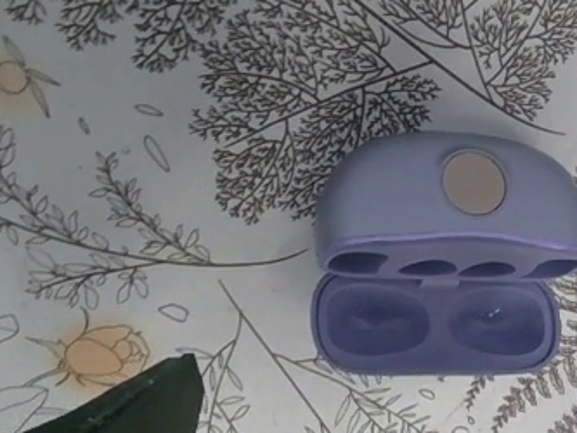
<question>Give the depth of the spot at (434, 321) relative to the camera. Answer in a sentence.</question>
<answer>Measured from the camera, the spot at (434, 321) is 17.4 cm away.</answer>
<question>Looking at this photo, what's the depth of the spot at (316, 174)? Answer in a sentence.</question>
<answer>Looking through the camera, the spot at (316, 174) is about 18.2 cm away.</answer>
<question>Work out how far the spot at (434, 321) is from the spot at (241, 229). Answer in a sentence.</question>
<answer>The spot at (434, 321) and the spot at (241, 229) sit about 5.1 cm from each other.</answer>
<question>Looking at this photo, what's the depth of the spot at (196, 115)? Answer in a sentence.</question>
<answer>The camera sees the spot at (196, 115) at a depth of 17.6 cm.</answer>
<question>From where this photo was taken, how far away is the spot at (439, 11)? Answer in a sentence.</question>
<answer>Measured from the camera, the spot at (439, 11) is 17.4 cm away.</answer>
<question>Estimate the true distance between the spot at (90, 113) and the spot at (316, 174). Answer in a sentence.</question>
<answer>Measured in 3D, the distance from the spot at (90, 113) to the spot at (316, 174) is 5.2 cm.</answer>
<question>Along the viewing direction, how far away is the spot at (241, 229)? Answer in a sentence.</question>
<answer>The distance from the camera to the spot at (241, 229) is 18.3 cm.</answer>
